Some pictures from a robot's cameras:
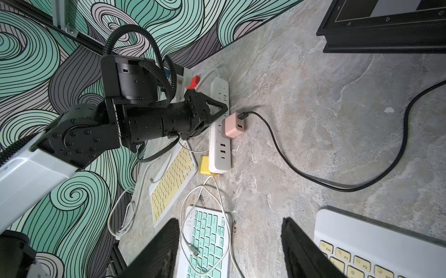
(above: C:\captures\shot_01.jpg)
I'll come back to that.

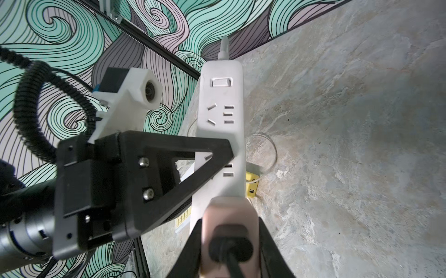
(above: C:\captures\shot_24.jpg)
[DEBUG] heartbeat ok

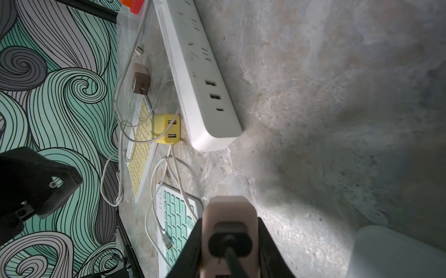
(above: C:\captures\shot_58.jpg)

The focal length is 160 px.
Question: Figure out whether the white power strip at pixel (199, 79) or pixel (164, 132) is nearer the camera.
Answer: Closer: the white power strip at pixel (199, 79)

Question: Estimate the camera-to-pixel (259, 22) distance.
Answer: The depth is 13.0 cm.

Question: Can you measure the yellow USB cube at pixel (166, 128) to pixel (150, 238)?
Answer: Roughly 26.3 cm.

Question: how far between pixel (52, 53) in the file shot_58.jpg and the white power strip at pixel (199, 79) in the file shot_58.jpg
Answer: ~69.4 cm

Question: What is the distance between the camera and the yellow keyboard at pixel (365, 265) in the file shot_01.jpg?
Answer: About 17.0 cm from the camera.

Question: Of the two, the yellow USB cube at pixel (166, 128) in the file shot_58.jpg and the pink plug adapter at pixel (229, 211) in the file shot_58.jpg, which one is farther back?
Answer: The yellow USB cube is more distant.

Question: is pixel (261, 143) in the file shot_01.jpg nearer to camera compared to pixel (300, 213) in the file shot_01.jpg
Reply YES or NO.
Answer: NO

